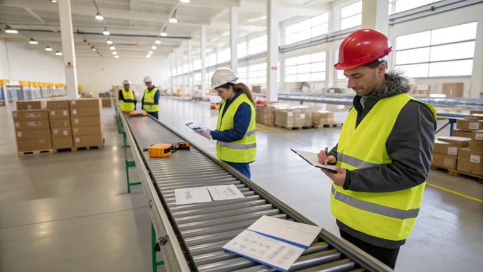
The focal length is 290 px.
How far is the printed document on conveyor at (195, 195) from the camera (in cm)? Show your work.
Endpoints: (175, 197), (209, 193)
Real size ≈ 23.7 cm
Apparent size = √((209 - 175)² + (197 - 193)²) = 34 px
Distance from the camera = focal length · real size / apparent size = 290 · 23.7 / 34 = 202.1 cm
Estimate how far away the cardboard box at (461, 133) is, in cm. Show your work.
Endpoints: (452, 132), (472, 134)
Real size ≈ 39.8 cm
Apparent size = √((472 - 452)² + (134 - 132)²) = 20 px
Distance from the camera = focal length · real size / apparent size = 290 · 39.8 / 20 = 577.1 cm
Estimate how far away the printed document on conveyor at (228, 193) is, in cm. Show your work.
Endpoints: (206, 187), (244, 197)
Real size ≈ 27.9 cm
Apparent size = √((244 - 206)² + (197 - 187)²) = 39 px
Distance from the camera = focal length · real size / apparent size = 290 · 27.9 / 39 = 207.5 cm
